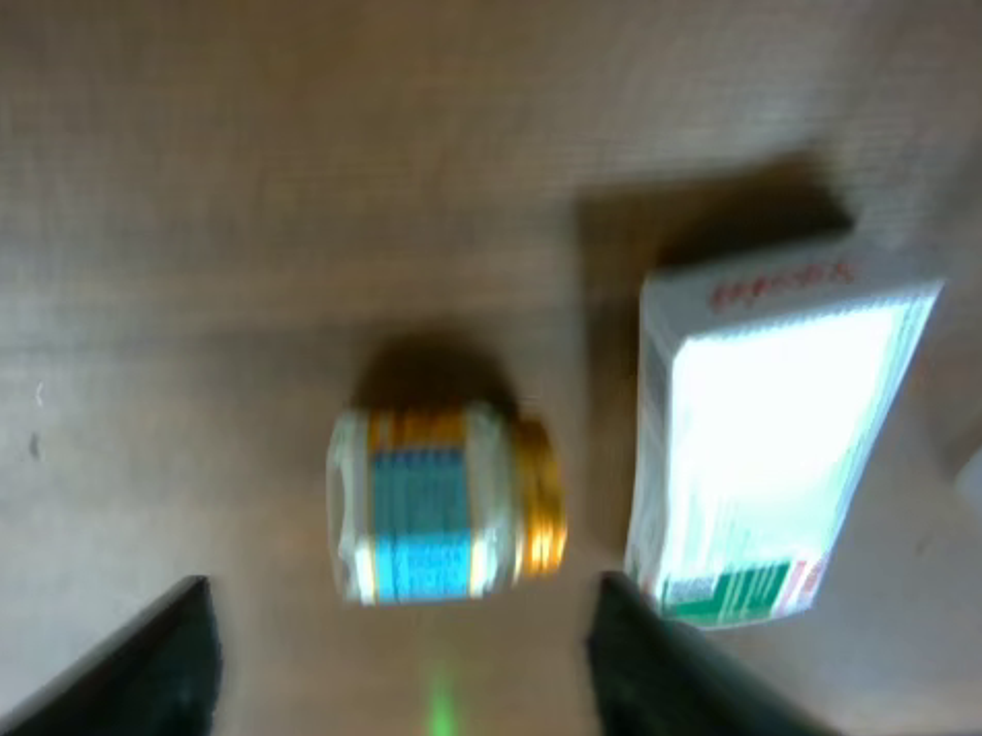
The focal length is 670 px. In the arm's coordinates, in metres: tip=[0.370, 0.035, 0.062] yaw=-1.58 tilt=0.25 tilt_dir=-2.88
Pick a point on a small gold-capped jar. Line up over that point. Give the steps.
Small gold-capped jar: at (442, 475)
Going straight down, the gripper lands at: (387, 313)
Gap right in the image ≈ 0.010 m
Gap up in the image ≈ -0.023 m
Image right, in the arm's axes = (cos(yaw), sin(yaw)) = (cos(-1.58), sin(-1.58)) = (-0.009, -1.000)
Image up, in the arm's axes = (-sin(yaw), cos(yaw)) = (1.000, -0.009)
Move = gap right × image right + gap up × image up = 0.010 × (-0.009, -1.000) + (-0.023) × (1.000, -0.009) = (-0.023, -0.010) m
Goal = tip + move = (0.370, 0.035) + (-0.023, -0.010) = (0.347, 0.025) m
Distance to move = √((-0.023)² + (-0.010)²) = 0.025 m
Lined up before moving (within 0.02 m)? 0.025 ≥ 0.02, so no
